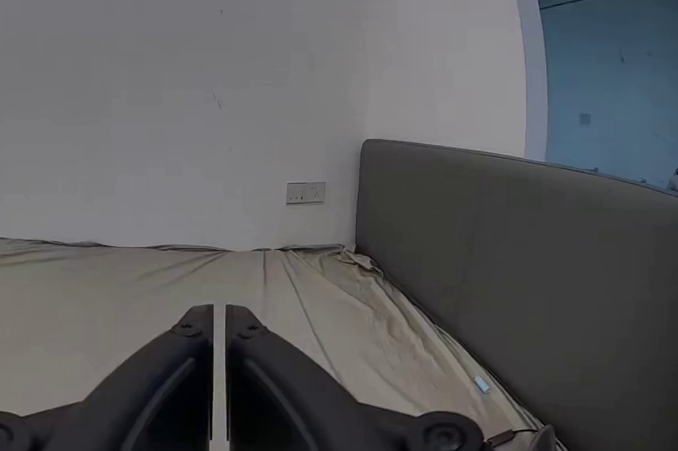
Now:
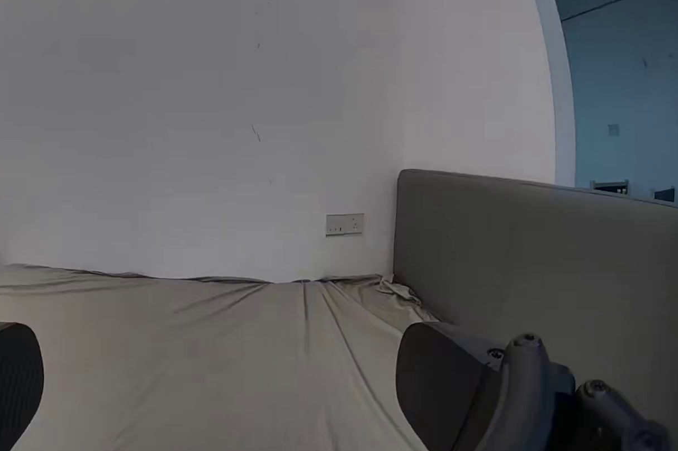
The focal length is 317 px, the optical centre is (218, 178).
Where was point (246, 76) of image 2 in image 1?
[208, 41]
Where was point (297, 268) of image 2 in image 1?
[257, 236]
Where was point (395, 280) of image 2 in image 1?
[357, 250]
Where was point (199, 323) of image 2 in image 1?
[156, 292]
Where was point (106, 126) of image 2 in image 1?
[64, 92]
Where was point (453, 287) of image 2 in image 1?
[415, 259]
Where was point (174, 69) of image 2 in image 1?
[134, 33]
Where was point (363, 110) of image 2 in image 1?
[327, 78]
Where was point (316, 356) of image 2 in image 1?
[274, 326]
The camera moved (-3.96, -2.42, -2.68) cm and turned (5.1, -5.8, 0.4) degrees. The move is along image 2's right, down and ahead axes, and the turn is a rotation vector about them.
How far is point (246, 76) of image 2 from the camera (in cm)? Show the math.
In image 1: (208, 41)
Lens distortion: too large to triangulate
Depth ≈ 132.5 cm
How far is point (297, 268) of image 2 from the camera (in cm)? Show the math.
In image 1: (257, 236)
Lens distortion: small
Without the rotation = (257, 236) rotated by (-5.1, 5.8, -0.4) degrees = (292, 267)
Shift in x = 292 − 297 = -5 px, too small to triangulate
Depth ≈ 136.5 cm
